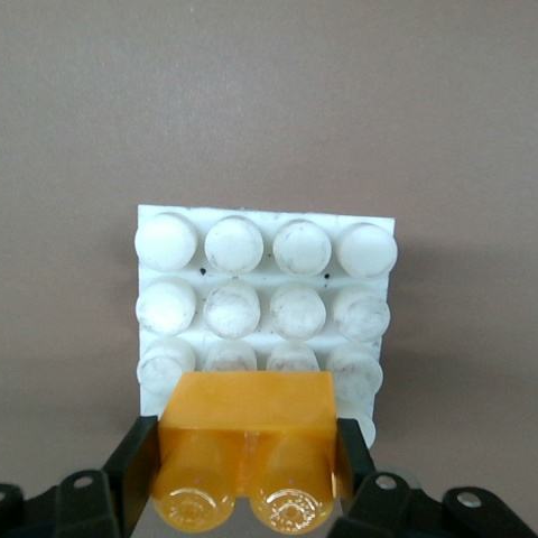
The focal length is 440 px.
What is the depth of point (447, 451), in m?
0.26
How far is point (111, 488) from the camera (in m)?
0.12
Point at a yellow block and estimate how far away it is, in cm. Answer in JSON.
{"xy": [247, 421], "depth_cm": 14.6}
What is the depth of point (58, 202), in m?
0.21
